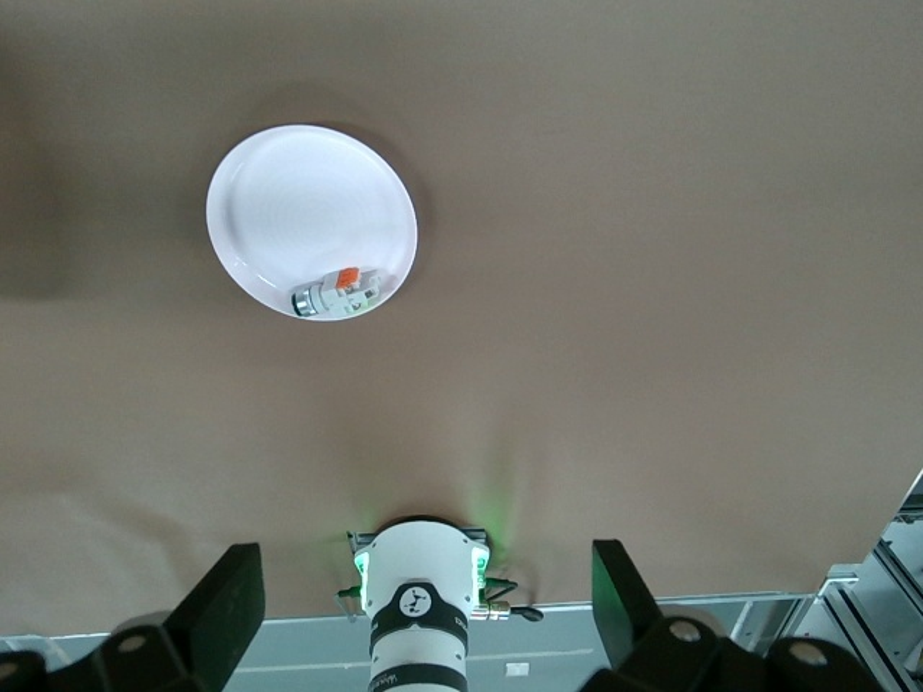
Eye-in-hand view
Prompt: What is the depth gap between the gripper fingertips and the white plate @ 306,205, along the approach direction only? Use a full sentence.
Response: Along where the gripper points, the separation between its tips and the white plate @ 306,205 is 35.3 cm.

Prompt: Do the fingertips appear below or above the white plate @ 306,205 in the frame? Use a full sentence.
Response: The fingertips appear below the white plate @ 306,205 in the frame.

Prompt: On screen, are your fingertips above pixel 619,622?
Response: Yes.

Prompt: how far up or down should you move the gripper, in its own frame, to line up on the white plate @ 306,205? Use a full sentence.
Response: In the gripper frame, the vertical correction needed to align with the white plate @ 306,205 is 14.8 cm up.

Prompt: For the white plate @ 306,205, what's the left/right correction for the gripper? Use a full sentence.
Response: Laterally, the white plate @ 306,205 lies away from the gripper tips by 12.7 cm left.

